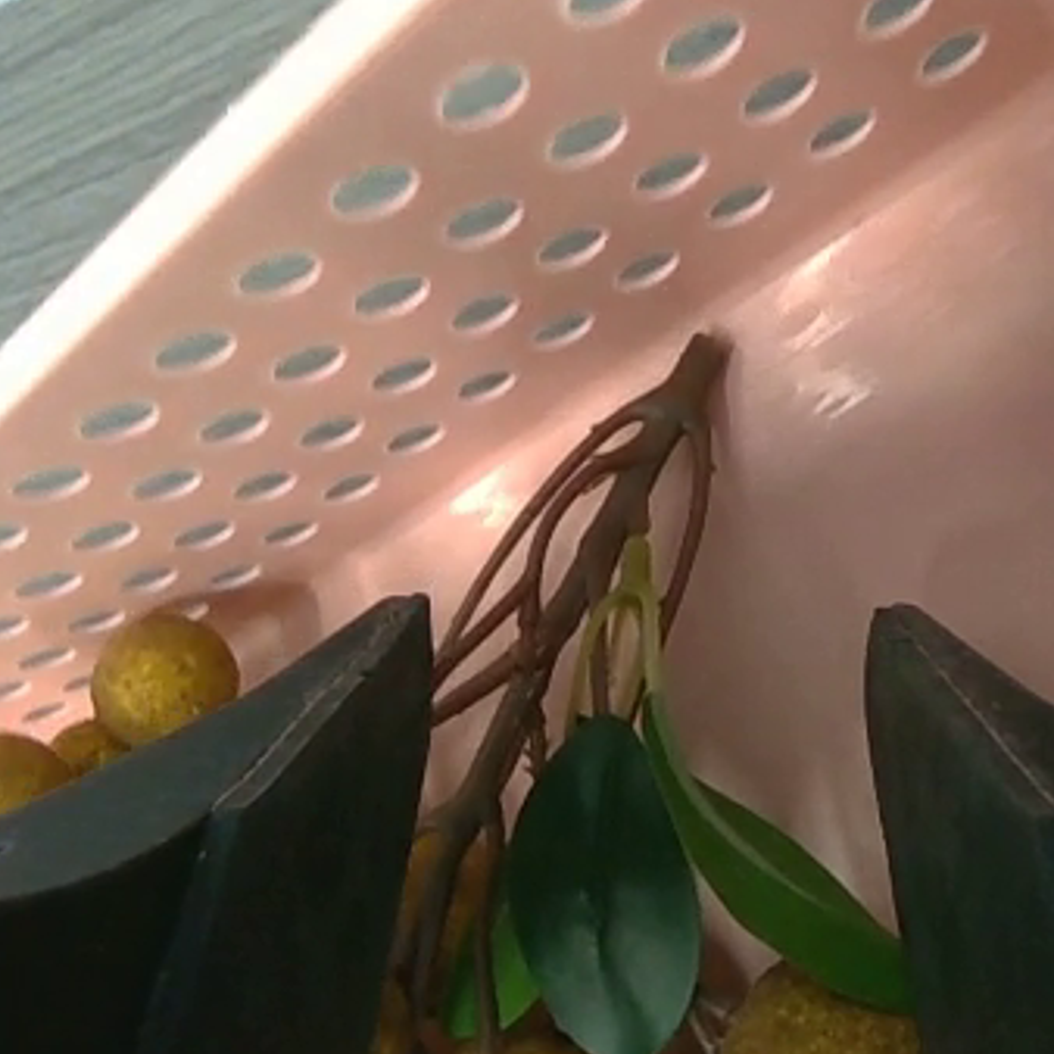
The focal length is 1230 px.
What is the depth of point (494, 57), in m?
0.11
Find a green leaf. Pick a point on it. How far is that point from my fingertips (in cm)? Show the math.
Where the fingertips would meet: at (645, 625), depth ≈ 14.9 cm
Green leaf: at (600, 877), depth ≈ 13.4 cm
Forward = object depth − fingertip depth = 13.4 − 14.9 = -1.5 cm
Right of the fingertips ≈ -0.5 cm
Down from the fingertips ≈ 2.6 cm
Distance = √(forward² + right² + down²) = √((-1.5)² + (-0.5)² + 2.6²) = 3.0 cm
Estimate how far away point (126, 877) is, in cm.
6.7
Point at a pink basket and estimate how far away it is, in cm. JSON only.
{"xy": [996, 76], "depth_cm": 14.1}
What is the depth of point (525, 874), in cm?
13.7
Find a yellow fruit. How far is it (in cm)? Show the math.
Pixel: (163, 668)
Edge pixels: (95, 706), (223, 642)
Apparent size = √((223 − 95)² + (706 − 642)²) = 143 px
Actual size ≈ 2.0 cm
Distance = focal length × actual size ÷ apparent size = 1230 × 2.0 ÷ 143 = 17.2 cm
